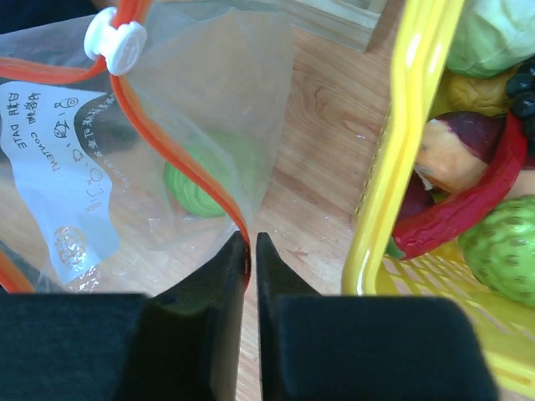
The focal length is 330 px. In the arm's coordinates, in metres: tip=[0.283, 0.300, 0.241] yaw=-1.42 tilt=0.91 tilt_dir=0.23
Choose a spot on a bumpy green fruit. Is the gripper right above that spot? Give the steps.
Bumpy green fruit: at (498, 246)
Going straight down, the gripper lands at: (280, 223)
Offset right in the picture ≈ 0.151 m
Offset up in the picture ≈ -0.009 m
Picture right, in the arm's axes = (cos(yaw), sin(yaw)) = (cos(-1.42), sin(-1.42)) = (0.150, -0.989)
Picture up, in the arm's axes = (-sin(yaw), cos(yaw)) = (0.989, 0.150)
Move = offset right × picture right + offset up × picture up = 0.151 × (0.150, -0.989) + (-0.009) × (0.989, 0.150) = (0.014, -0.151) m
New position = tip + move = (0.283, 0.300) + (0.014, -0.151) = (0.297, 0.149) m
Distance to move = √(0.014² + (-0.151)²) = 0.152 m
Lined up (within 0.02 m)? 0.152 ≥ 0.02, so no
